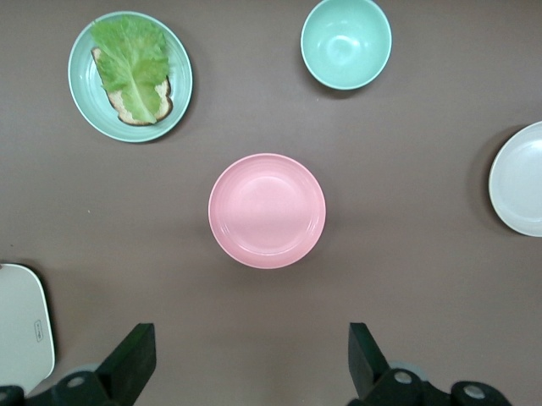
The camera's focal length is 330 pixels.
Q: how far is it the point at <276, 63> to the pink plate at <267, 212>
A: I get 9.9 inches.
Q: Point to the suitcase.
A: This image doesn't seem to have a suitcase in it.
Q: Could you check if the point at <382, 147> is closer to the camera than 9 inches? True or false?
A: false
